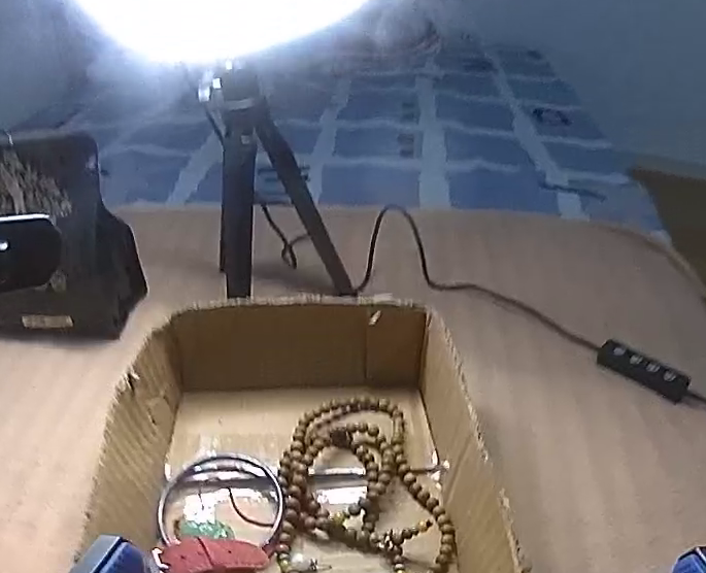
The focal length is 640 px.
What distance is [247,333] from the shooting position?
38.6cm

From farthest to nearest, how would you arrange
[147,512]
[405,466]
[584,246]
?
[584,246], [405,466], [147,512]

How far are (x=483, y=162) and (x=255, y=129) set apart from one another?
0.45m

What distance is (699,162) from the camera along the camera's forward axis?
1669mm

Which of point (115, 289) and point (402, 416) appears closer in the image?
point (402, 416)

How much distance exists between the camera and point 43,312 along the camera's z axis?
1.476ft

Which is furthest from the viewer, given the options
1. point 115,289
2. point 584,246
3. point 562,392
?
point 584,246

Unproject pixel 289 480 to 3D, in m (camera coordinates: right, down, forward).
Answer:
(-0.036, 0.104, 0.332)

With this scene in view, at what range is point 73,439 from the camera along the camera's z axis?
0.37 m

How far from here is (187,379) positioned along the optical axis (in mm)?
395

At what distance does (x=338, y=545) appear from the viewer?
0.30 m

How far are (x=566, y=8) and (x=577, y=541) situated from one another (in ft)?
5.08

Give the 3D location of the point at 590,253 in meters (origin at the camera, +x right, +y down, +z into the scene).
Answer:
(0.223, -0.035, 0.573)

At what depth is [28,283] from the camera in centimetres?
15.1

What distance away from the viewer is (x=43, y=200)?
0.43m

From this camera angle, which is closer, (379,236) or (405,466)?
(405,466)

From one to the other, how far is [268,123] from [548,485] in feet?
0.96

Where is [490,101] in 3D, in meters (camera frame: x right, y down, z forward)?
(0.231, -0.324, 1.049)

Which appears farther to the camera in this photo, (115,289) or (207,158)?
(207,158)

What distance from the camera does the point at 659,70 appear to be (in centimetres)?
155.0

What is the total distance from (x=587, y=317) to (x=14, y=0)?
1.08 meters

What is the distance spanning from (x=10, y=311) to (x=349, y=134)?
0.55m

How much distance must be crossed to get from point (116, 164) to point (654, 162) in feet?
4.97
